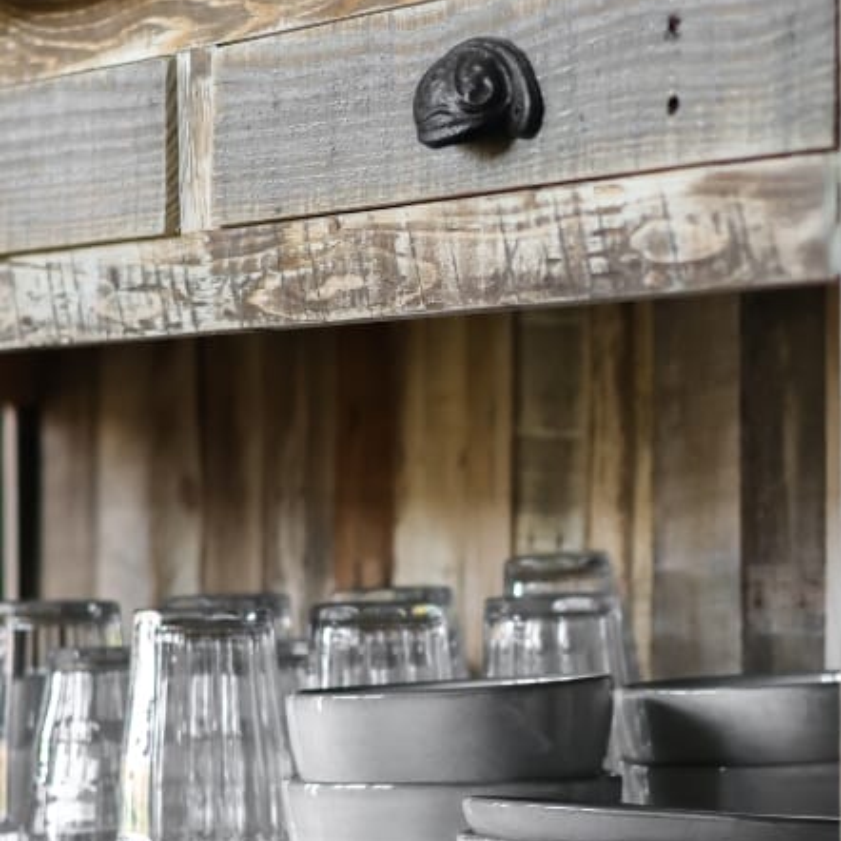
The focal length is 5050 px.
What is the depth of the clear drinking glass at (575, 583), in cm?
254.4
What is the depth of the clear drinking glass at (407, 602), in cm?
255.2
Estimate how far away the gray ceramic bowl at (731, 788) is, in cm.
223.6
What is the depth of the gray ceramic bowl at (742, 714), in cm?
224.2
